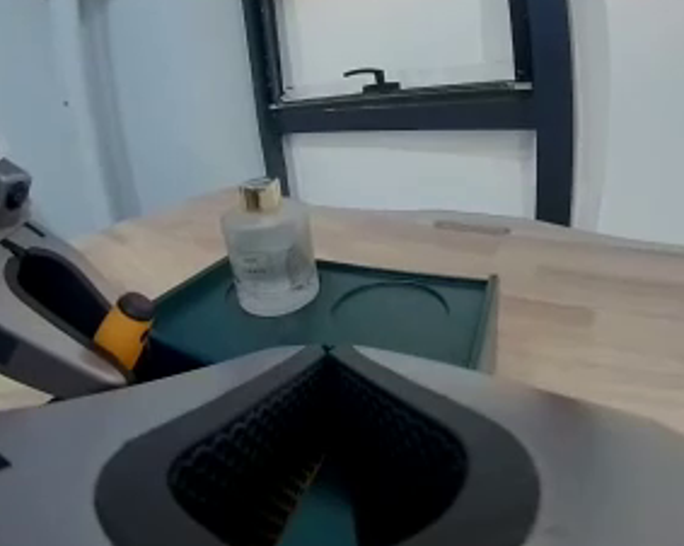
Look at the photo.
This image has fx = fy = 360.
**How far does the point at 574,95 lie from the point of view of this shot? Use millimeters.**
551

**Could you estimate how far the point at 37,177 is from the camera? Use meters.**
1.242

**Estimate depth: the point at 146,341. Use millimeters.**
189

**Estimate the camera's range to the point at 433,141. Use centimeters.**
81.8

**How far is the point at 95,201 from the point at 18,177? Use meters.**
1.323

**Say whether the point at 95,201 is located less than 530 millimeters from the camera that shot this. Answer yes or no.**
No.

